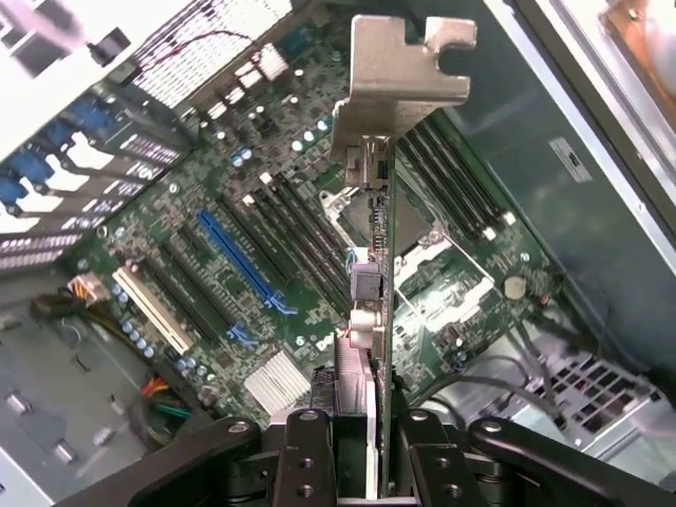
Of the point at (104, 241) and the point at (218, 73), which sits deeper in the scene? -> point at (104, 241)
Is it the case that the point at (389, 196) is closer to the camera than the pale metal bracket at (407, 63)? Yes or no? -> no
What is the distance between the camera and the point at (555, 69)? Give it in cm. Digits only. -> 19
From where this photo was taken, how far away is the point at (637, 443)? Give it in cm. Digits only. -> 29
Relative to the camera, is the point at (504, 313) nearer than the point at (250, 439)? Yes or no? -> no
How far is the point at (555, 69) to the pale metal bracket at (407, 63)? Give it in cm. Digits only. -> 15
